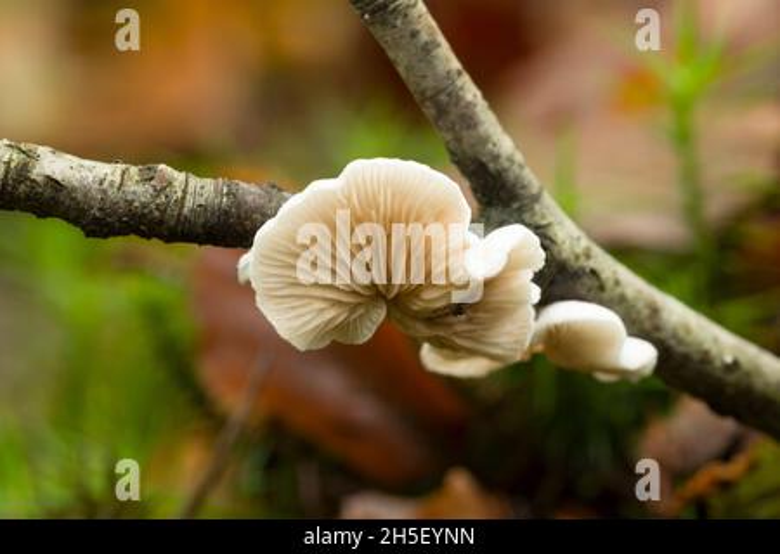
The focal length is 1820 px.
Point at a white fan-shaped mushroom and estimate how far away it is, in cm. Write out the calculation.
Position in the image: (423, 291)
Edges: (257, 239), (538, 295)
Size in the image = √((538 − 257)² + (295 − 239)²) = 287 px
Actual size ≈ 2.3 cm
Distance = focal length × actual size ÷ size in the image = 1820 × 2.3 ÷ 287 = 14.6 cm
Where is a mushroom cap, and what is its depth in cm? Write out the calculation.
Position in the image: (363, 206)
Edges: (269, 319), (437, 172)
Size in the image = √((437 − 269)² + (319 − 172)²) = 223 px
Actual size ≈ 1.8 cm
Distance = focal length × actual size ÷ size in the image = 1820 × 1.8 ÷ 223 = 14.7 cm
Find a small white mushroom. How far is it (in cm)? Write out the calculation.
Position in the image: (591, 341)
Edges: (536, 321), (654, 366)
Size in the image = √((654 − 536)² + (366 − 321)²) = 126 px
Actual size ≈ 1.1 cm
Distance = focal length × actual size ÷ size in the image = 1820 × 1.1 ÷ 126 = 15.9 cm
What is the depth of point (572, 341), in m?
0.161
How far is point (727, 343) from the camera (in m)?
0.174
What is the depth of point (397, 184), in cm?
14.5
